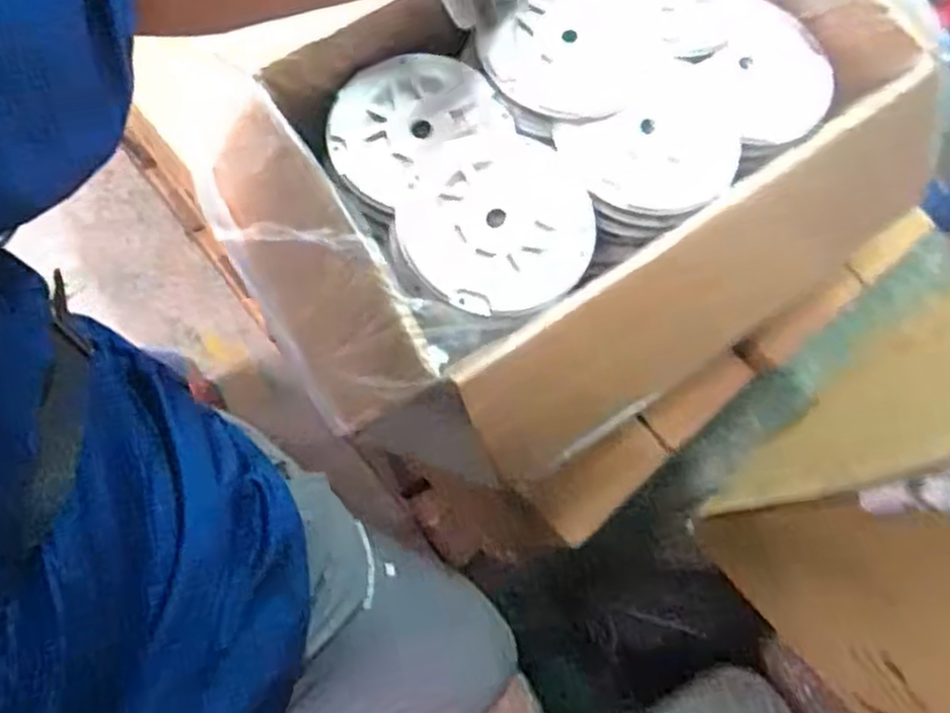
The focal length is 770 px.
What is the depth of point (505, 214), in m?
0.555
